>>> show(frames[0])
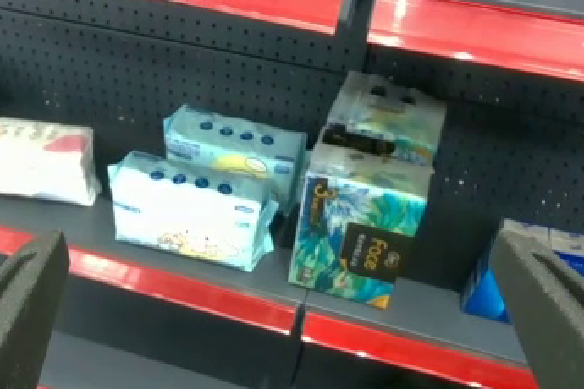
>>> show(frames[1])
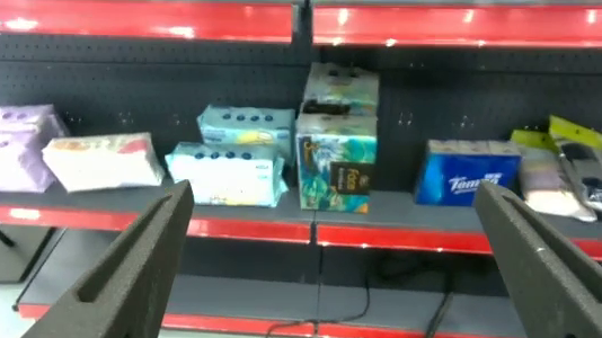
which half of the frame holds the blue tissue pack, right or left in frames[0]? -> left
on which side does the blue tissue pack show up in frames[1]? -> right
